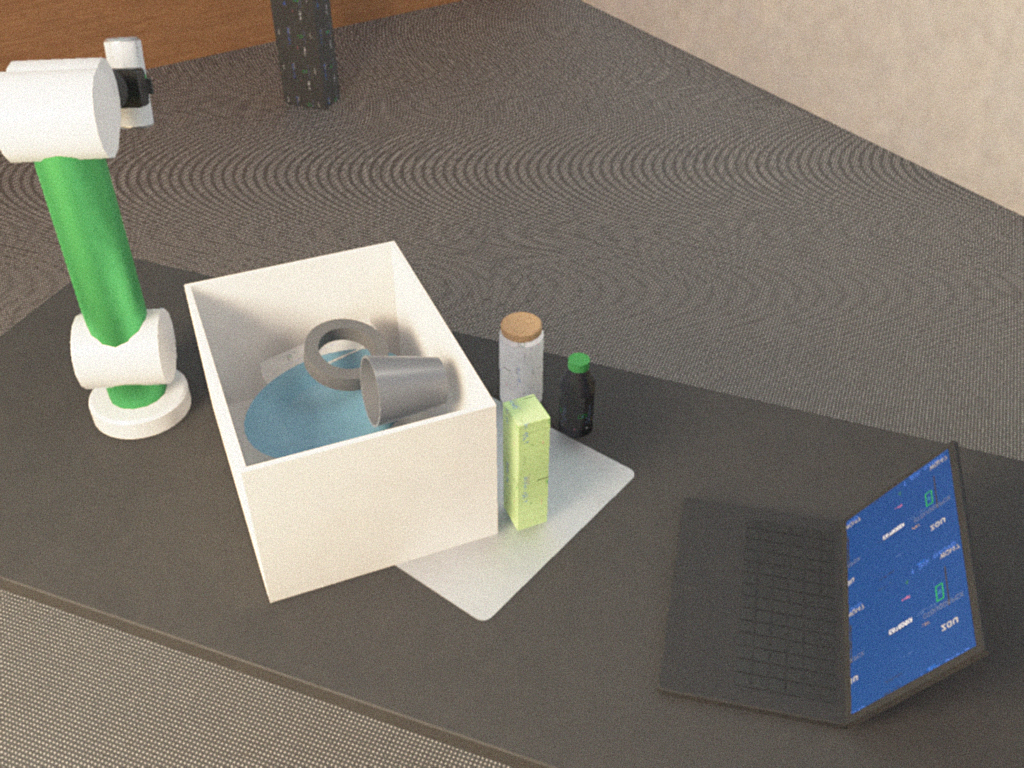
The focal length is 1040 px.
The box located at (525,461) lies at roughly 4.2 ft from the camera.
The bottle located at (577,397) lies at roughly 4.8 ft from the camera.
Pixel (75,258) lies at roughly 4.4 ft from the camera.
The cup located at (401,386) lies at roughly 4.1 ft from the camera.
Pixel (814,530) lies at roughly 4.4 ft from the camera.
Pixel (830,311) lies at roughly 9.9 ft from the camera.
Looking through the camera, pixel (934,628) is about 3.6 ft away.
